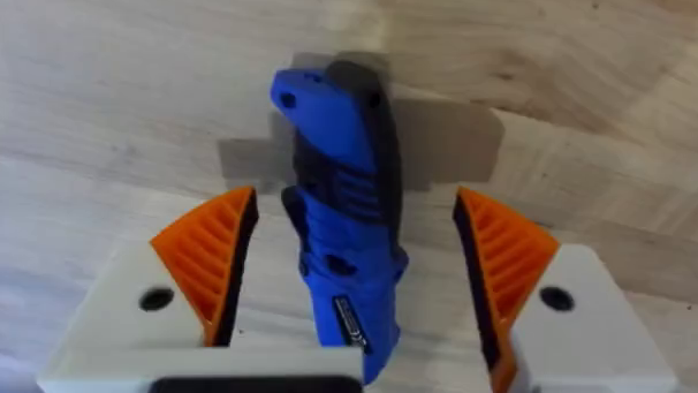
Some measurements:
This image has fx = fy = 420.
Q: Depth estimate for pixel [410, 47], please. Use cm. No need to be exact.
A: 18
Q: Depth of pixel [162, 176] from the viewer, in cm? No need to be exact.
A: 22
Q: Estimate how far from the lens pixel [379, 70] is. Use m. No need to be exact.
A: 0.19
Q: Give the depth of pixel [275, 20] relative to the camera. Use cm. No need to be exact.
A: 17
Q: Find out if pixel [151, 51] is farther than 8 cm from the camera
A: Yes.
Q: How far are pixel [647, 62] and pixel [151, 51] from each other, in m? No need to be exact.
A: 0.22
